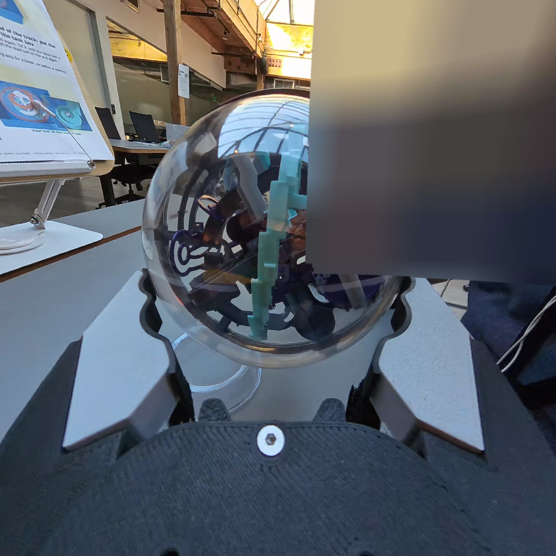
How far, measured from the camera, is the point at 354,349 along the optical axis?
30.3cm

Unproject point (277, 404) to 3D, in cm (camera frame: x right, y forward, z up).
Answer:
(0.0, 22.6, -12.2)

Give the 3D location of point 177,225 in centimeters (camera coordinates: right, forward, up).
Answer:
(-4.8, 11.1, 2.5)

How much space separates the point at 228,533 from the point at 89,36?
20.315 feet

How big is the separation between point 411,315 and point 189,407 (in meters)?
0.190

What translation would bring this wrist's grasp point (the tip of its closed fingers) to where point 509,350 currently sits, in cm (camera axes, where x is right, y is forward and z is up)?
(24.3, 9.1, -9.0)

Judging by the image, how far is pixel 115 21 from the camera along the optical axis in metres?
4.044

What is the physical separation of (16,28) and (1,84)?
9.4 cm

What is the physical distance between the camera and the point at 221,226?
0.110 m

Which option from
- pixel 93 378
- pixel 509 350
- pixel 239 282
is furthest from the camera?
pixel 509 350

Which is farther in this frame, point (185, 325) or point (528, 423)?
point (185, 325)

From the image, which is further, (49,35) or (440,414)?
(49,35)

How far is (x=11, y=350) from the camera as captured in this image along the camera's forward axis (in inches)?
9.20

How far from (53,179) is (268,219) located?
45.2 cm

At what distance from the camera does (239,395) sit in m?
0.229

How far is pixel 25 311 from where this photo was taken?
280 millimetres

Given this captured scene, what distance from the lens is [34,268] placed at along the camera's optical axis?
1.179 feet

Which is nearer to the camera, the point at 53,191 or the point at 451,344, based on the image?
the point at 451,344

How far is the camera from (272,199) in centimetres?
9.8

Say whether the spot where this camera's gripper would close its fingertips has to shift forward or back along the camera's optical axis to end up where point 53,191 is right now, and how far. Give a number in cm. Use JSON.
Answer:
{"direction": "forward", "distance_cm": 25.8}

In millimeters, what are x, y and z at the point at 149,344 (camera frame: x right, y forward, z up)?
(-42, 77, -22)

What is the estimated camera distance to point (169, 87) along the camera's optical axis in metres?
4.000

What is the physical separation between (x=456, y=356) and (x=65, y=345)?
335mm

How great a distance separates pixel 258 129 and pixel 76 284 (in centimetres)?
37.2

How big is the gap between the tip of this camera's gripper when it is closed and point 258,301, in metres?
0.054

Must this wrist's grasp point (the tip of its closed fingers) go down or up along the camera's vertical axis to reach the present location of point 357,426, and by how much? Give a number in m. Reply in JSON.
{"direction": "down", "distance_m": 0.048}

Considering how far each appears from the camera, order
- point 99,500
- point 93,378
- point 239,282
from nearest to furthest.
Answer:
point 99,500 → point 93,378 → point 239,282
